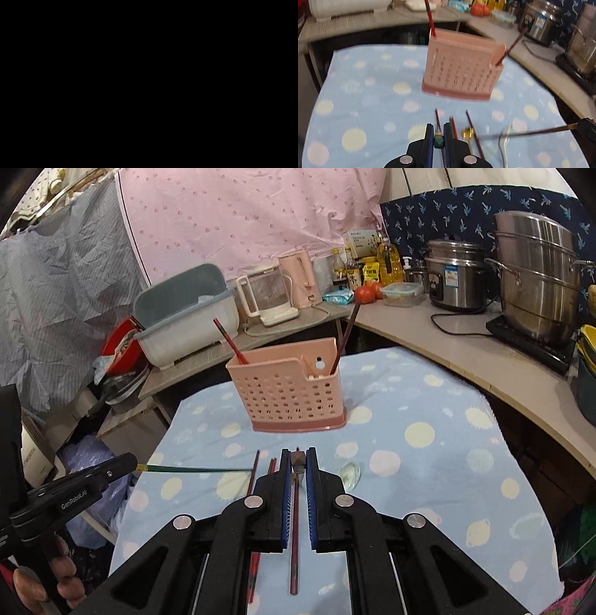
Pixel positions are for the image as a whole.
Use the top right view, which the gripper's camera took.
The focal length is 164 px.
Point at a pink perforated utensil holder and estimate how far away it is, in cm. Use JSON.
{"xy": [464, 69], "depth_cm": 36.1}
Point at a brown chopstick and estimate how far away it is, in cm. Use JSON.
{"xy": [522, 133], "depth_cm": 35.2}
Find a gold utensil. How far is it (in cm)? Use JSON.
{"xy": [468, 133], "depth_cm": 32.3}
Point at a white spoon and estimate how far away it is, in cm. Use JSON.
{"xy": [503, 147], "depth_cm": 31.1}
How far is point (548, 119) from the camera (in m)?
0.405
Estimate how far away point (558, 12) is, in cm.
66.0
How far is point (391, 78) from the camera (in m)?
0.424
